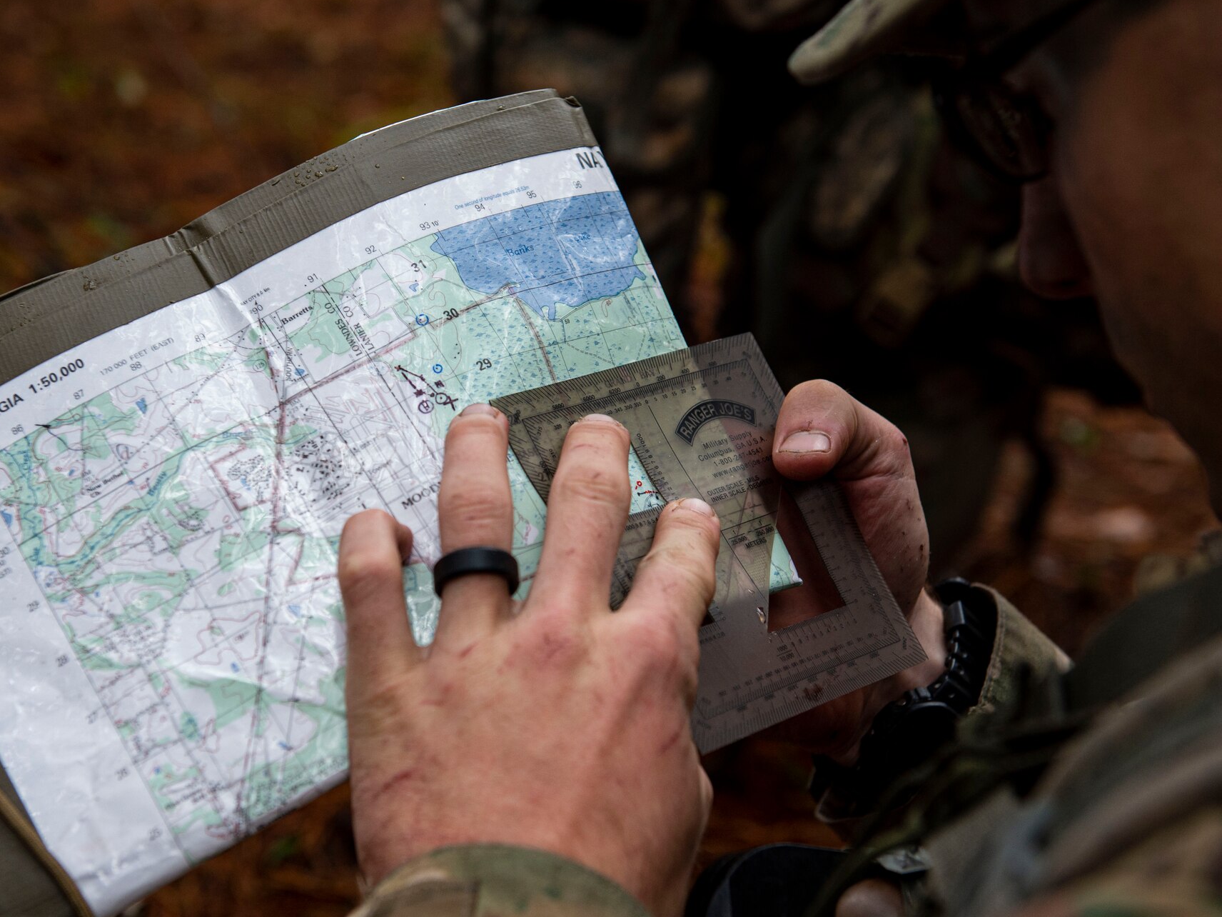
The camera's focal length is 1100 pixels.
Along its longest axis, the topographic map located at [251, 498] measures 0.276 m.
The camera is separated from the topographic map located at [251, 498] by 0.364 m.
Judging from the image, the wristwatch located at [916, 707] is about 0.099 m long.
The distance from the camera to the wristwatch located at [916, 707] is 0.407 m.
